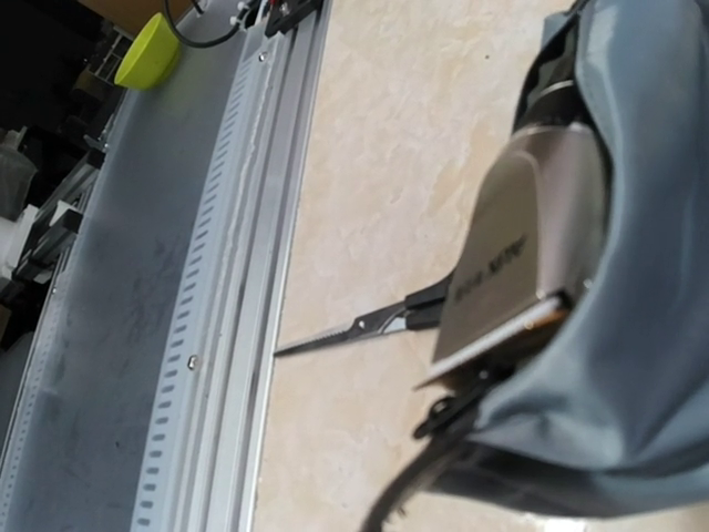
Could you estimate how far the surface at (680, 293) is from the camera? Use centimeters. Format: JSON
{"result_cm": 9.4}
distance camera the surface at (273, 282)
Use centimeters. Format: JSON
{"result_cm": 32.7}
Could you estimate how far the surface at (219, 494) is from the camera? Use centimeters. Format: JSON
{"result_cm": 28.4}
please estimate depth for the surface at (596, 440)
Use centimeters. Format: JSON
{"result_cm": 8.8}
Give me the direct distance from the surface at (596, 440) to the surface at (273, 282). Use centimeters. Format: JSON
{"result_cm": 25.5}
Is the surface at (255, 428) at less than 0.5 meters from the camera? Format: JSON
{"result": true}
